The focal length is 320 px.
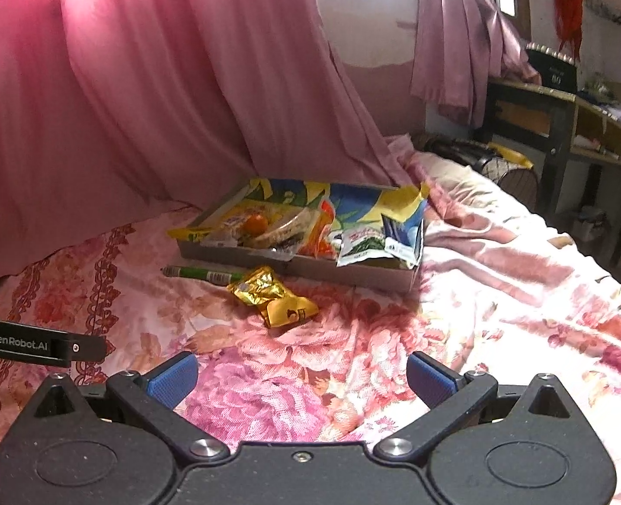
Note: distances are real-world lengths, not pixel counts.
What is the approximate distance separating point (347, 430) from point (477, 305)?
0.236m

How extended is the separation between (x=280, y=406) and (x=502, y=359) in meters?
0.242

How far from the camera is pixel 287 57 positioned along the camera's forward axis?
646mm

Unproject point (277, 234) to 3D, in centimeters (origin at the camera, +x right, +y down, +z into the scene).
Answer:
(-4.4, -2.4, 43.4)

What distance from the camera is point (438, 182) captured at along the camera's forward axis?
604 mm

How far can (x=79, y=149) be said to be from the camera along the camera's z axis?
1.837 ft

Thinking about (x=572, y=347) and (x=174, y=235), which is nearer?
(x=572, y=347)

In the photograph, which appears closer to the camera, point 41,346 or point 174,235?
point 41,346

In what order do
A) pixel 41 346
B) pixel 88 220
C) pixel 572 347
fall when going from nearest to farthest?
pixel 41 346 < pixel 572 347 < pixel 88 220

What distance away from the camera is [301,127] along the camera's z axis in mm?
722

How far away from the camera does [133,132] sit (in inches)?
22.17

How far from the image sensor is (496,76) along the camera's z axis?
0.733m

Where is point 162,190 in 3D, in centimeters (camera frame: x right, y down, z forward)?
(-32.8, -14.3, 66.1)

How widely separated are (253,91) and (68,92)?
1.389ft

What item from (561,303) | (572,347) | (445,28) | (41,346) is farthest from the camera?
(445,28)

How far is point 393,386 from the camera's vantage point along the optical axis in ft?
0.939

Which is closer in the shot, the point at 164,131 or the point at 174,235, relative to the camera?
the point at 174,235

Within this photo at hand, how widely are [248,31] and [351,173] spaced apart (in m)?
0.404

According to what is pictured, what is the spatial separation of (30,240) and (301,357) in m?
0.614

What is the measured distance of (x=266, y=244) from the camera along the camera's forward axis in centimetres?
43.1

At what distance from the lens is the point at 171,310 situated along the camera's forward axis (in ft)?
1.233

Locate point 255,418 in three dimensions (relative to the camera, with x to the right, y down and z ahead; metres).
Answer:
(-0.049, 0.147, 0.259)

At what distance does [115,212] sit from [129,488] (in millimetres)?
684
